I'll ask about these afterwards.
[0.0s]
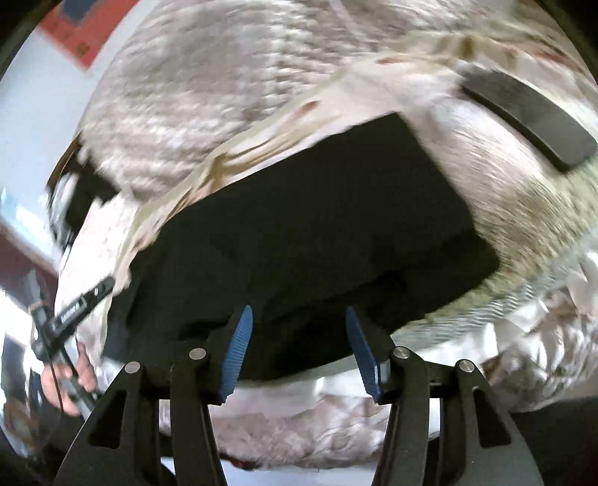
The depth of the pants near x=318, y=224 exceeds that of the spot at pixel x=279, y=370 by 0.03 m.
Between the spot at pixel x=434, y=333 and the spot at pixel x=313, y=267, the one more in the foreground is the spot at pixel x=434, y=333.
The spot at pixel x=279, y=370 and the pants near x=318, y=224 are 0.10 m apart.
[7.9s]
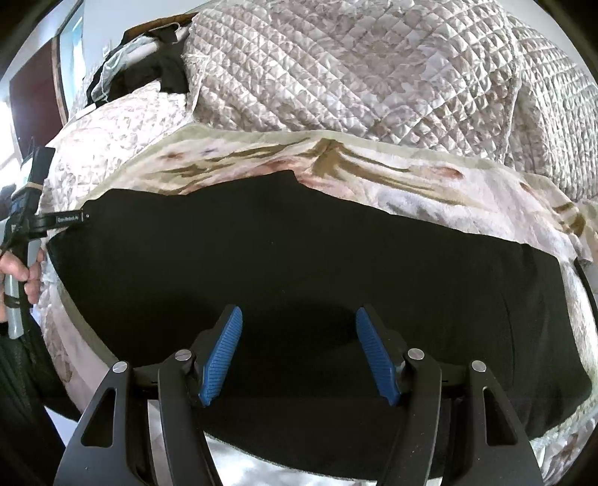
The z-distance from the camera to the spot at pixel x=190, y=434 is 0.04 m.
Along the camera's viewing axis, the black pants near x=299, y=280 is 0.15 m out.
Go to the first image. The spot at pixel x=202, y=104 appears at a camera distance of 0.44 m.
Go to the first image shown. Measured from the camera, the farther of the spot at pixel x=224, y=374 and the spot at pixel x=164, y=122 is the spot at pixel x=164, y=122.
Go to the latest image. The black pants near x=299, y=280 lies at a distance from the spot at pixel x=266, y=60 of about 0.53 m.
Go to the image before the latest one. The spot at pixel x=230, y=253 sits 0.19 m from the camera.
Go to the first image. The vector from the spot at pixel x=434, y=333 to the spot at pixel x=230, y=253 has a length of 0.16 m.
